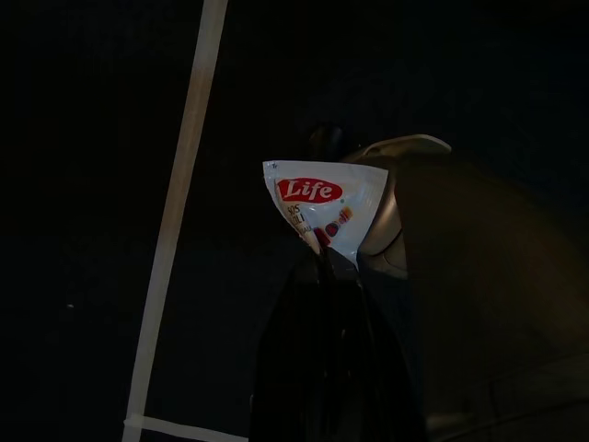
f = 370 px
In the camera's frame, with x right, y up, z forward, what is the (x, y, z) position of the white sachet in metres?

(0.008, 0.004, 0.113)

What are the camera-frame x, y, z coordinates of the pale strip, in metres? The axes are x right, y up, z forward.

(-0.211, -0.004, 0.648)

